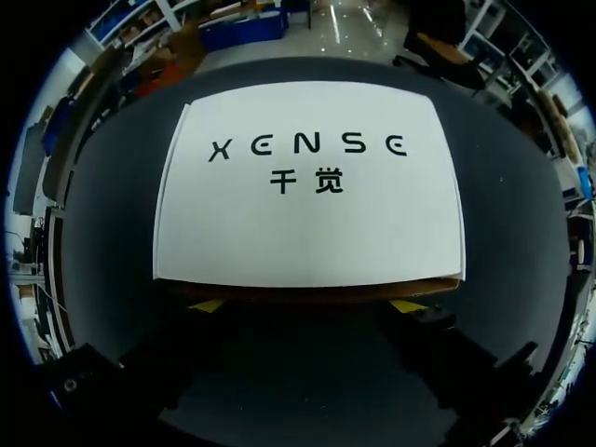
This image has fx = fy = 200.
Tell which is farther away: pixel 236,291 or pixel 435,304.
pixel 435,304
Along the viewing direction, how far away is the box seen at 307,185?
11 cm
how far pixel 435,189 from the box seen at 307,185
8 cm
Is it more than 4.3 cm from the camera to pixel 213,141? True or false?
true
